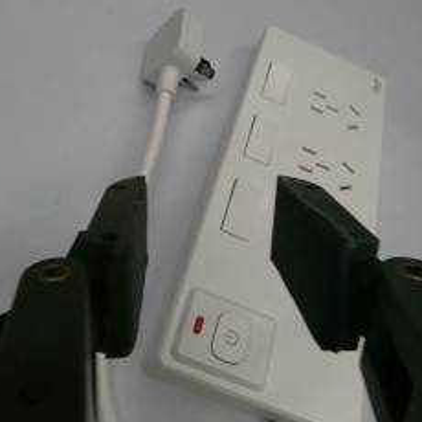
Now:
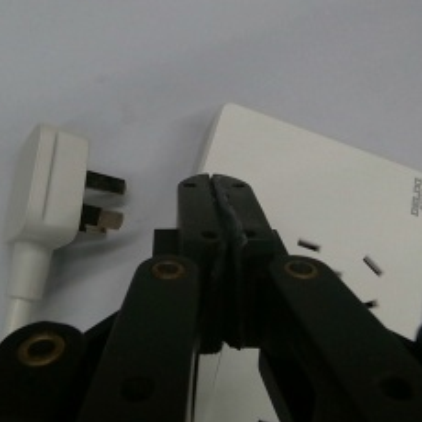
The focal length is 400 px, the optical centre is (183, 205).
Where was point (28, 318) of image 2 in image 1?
[169, 104]
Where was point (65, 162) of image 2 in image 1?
[193, 28]
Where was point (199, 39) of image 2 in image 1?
[245, 8]
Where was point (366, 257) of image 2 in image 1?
[351, 106]
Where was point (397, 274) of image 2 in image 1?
[367, 116]
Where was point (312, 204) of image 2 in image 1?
[320, 77]
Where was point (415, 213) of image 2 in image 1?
[376, 92]
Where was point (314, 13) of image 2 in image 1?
[312, 7]
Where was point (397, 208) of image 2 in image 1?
[366, 88]
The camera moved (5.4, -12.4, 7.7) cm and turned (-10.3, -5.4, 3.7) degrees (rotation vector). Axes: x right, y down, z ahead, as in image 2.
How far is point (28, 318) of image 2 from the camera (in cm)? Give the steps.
Same point in image 1: (169, 104)
Lens distortion: small
Without the rotation = (169, 104) rotated by (10.3, 5.4, -3.7) degrees = (198, 23)
Parallax in y = 23 − 318 = -295 px
Pixels from centre = 23 − 205 = -182 px
Depth = (focal length × move down − pixels from centre × move ahead) ÷ parallax = (400 × (-12.4) − (-182) × 7.7) ÷ (-295) = (-4960 − (-1401.4)) ÷ (-295) = -3558.6 ÷ (-295) = 12.1 cm
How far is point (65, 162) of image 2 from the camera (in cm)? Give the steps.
Same point in image 1: (193, 28)
Lens distortion: small
Without the rotation = (193, 28) rotated by (10.3, 5.4, -3.7) degrees = (219, -70)
Parallax in y = -70 − 162 = -232 px
Pixels from centre = -70 − 205 = -275 px
Depth = (focal length × move down − pixels from centre × move ahead) ÷ parallax = (400 × (-12.4) − (-275) × 7.7) ÷ (-232) = (-4960 − (-2117.5)) ÷ (-232) = -2842.5 ÷ (-232) = 12.3 cm
